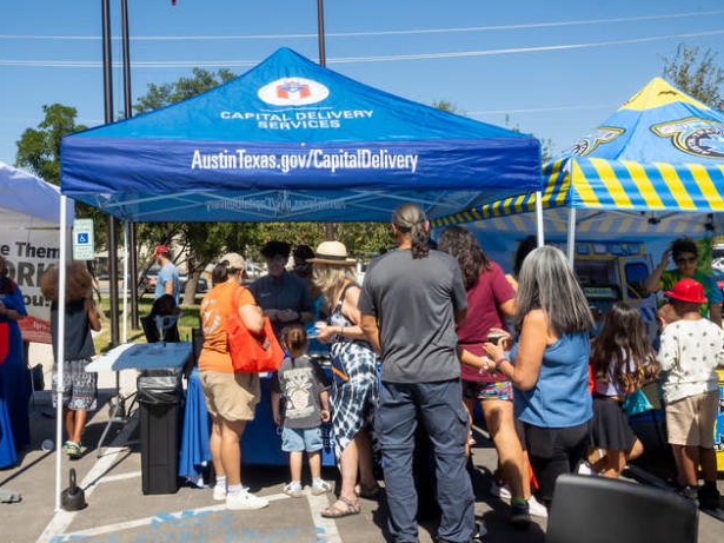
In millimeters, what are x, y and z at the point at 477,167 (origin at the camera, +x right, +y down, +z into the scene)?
(824, -759, 4938)

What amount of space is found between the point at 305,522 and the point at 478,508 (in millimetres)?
1214

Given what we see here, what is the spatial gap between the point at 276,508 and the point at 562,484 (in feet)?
8.74

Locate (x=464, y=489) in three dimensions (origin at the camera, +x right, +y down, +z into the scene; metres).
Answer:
(0.55, 1.20, 3.82)

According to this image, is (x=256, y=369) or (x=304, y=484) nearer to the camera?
(x=256, y=369)

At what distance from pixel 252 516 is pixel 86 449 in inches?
92.6

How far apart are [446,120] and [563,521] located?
3.35 metres

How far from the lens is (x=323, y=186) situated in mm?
4708

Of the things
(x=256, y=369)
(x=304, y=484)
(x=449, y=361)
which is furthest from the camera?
(x=304, y=484)

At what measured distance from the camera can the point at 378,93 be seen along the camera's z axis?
543 cm

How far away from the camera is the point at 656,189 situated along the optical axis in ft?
17.8

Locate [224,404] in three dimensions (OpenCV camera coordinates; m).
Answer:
(-0.94, 0.90, 4.44)

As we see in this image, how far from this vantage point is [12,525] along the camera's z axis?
13.9ft

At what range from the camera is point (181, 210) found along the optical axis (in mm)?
7042

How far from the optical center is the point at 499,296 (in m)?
4.37

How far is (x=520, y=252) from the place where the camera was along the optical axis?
7800mm

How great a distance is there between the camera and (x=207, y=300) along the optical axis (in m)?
4.44

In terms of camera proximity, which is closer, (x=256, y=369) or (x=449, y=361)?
(x=449, y=361)

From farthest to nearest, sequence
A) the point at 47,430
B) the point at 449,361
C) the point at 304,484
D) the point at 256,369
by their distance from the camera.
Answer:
1. the point at 47,430
2. the point at 304,484
3. the point at 256,369
4. the point at 449,361

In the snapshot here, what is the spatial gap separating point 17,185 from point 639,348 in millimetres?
4994

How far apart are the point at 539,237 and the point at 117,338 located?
915cm

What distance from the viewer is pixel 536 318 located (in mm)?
3421

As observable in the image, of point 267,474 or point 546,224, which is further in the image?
point 546,224
